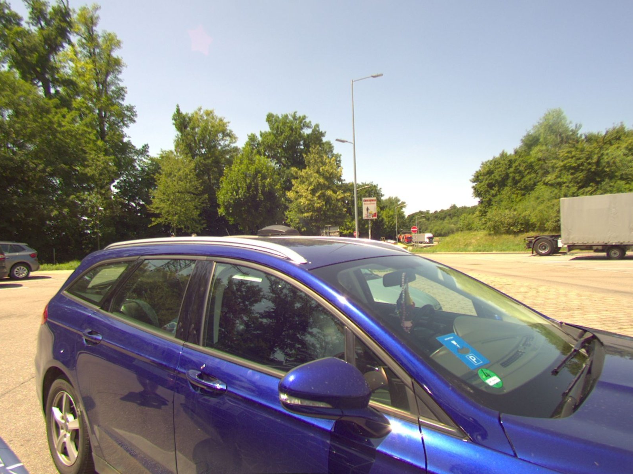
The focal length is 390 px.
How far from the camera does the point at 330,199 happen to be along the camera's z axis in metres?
24.1

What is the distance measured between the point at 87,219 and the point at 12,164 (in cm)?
624

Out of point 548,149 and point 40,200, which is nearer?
point 40,200

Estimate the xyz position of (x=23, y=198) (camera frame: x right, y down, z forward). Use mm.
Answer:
(-21150, -2733, 27319)

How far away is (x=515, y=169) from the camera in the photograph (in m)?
46.2

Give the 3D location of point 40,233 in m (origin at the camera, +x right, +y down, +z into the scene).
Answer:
(-20.19, -0.26, 27.80)

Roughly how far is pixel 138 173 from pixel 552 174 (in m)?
46.0

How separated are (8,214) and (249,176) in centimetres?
1770

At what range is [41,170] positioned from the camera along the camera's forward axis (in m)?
23.9

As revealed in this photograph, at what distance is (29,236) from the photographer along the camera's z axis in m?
25.6

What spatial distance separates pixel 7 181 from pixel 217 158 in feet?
82.8

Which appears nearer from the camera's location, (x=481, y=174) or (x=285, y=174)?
(x=481, y=174)

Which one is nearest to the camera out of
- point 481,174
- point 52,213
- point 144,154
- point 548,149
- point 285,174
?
point 52,213

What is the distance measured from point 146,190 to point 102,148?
8.83 metres

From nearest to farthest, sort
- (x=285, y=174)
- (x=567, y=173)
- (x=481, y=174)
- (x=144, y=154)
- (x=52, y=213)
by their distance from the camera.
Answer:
(x=52, y=213) < (x=567, y=173) < (x=144, y=154) < (x=481, y=174) < (x=285, y=174)

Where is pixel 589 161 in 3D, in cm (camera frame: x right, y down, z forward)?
(2385, -646, 3588)

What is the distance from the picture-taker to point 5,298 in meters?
10.2

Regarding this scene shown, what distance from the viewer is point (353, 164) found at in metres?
27.4

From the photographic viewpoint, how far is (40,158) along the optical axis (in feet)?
87.9

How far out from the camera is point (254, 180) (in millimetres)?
34733

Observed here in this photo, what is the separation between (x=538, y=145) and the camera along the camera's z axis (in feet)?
161

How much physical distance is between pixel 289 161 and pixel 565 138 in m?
41.9

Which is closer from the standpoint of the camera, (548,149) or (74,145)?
(74,145)
